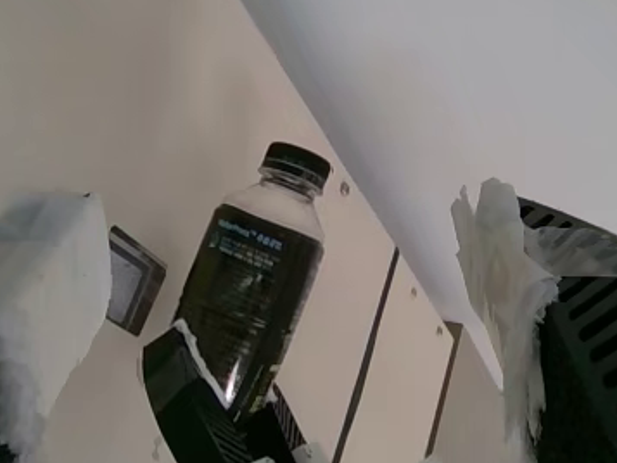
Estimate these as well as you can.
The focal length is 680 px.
lens-to-small dark block seen at (x=132, y=282) distance = 446 millimeters.
range to the surface at (x=251, y=92) = 536 millimeters.
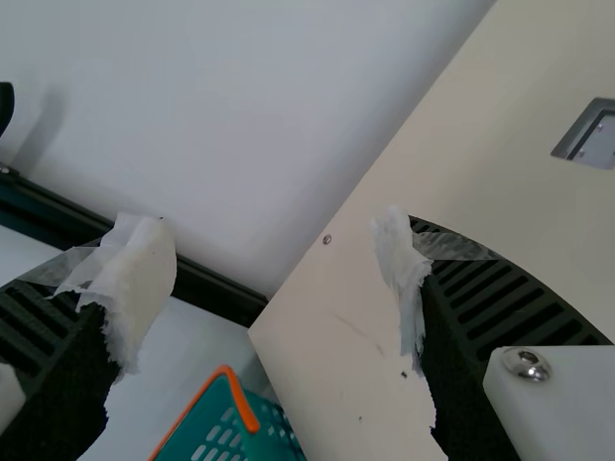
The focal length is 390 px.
lens-to-teal basket seen at (x=209, y=436) distance = 498 millimeters.
range to the surface at (x=33, y=135) = 396 millimeters.
